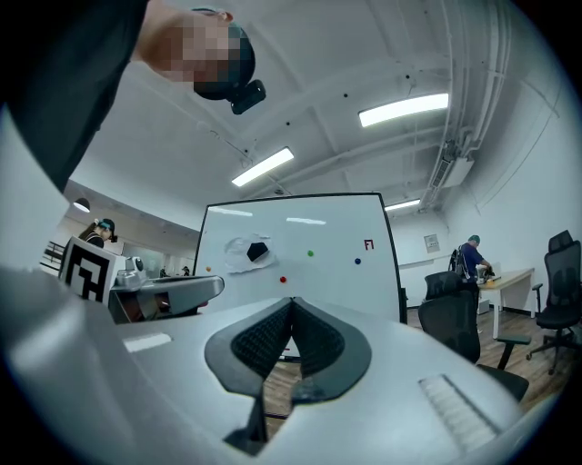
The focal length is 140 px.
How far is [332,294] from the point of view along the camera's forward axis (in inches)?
24.17

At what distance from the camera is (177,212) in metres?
3.234

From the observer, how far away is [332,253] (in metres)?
0.686

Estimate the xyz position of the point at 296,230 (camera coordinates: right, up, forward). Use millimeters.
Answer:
(24, -2, 759)

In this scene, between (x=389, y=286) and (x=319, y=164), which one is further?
(x=319, y=164)

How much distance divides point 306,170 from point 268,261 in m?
2.719

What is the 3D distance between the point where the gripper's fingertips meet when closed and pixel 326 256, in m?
0.612

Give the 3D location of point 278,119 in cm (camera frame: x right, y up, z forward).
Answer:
(-24.0, 192.5, 200.1)

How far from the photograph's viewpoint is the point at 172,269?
3950 mm

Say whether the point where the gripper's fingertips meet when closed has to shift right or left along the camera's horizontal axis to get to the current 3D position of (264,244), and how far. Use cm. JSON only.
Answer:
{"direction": "left", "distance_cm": 14.4}

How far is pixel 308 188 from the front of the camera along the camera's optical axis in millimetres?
3518

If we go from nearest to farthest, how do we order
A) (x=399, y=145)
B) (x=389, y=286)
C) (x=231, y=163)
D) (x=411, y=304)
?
(x=389, y=286)
(x=399, y=145)
(x=231, y=163)
(x=411, y=304)

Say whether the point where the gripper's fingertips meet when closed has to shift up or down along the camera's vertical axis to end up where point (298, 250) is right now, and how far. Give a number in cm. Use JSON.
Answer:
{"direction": "down", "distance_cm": 5.5}

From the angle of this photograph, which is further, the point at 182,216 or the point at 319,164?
the point at 182,216

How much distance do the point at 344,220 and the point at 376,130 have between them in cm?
249.9

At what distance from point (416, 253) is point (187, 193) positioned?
7.037 metres

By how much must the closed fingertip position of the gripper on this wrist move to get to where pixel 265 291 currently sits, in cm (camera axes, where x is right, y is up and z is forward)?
(-13.4, -26.2, 55.5)

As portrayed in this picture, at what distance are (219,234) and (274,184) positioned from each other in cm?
283.6

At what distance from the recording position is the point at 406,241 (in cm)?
363.6

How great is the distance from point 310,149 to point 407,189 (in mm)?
2917

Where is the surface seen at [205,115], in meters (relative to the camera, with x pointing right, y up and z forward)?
(-1.577, 2.084, 1.814)

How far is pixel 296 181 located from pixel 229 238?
9.083 feet

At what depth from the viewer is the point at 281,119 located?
79.00 inches

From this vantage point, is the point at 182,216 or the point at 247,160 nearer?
the point at 247,160

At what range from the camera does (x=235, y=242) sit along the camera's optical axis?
2.511 ft

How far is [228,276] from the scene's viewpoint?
0.713 metres

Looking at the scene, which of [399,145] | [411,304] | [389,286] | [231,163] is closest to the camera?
[389,286]
